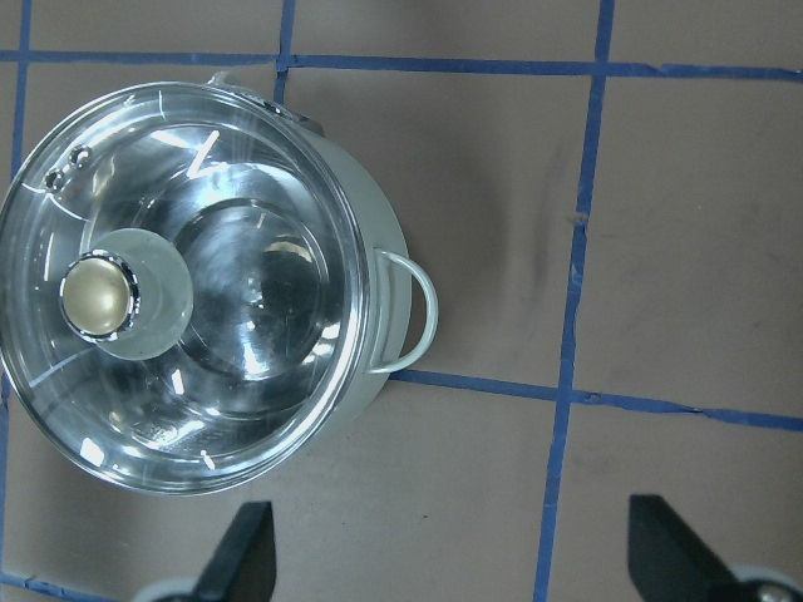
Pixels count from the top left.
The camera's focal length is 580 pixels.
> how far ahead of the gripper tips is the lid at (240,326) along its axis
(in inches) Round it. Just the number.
11
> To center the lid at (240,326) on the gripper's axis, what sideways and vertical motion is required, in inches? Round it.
left: 5; up: 1
